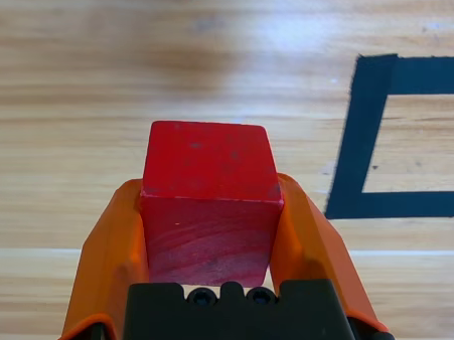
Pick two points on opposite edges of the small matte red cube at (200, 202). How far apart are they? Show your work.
Actual span ≈ 4.1 cm
Edge pixels: (141, 200), (281, 207)
Span in pixels = √((281 − 141)² + (207 − 200)²) = 140 px
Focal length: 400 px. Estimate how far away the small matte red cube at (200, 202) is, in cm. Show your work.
Depth = focal length × actual span ÷ span in pixels = 400 × 4.1 ÷ 140 = 11.7 cm
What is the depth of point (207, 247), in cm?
12.7
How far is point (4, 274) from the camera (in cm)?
28.1
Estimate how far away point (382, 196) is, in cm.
24.1
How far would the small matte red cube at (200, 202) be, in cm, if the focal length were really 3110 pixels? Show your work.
Depth = focal length × actual span ÷ span in pixels = 3110 × 4.1 ÷ 140 = 91.1 cm
